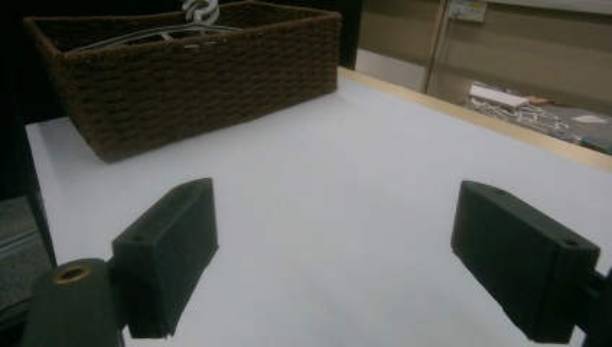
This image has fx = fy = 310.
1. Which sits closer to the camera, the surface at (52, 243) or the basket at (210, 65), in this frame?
The surface at (52, 243), by the look of it.
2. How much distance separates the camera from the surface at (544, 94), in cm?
Roughly 141.4cm.
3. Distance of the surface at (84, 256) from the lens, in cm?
25.6cm from the camera.
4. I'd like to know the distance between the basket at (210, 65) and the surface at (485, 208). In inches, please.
Estimated: 14.6in.
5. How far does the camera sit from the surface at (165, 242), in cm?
It's about 6.9cm away.
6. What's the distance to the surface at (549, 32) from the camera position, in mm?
That's 1312mm.
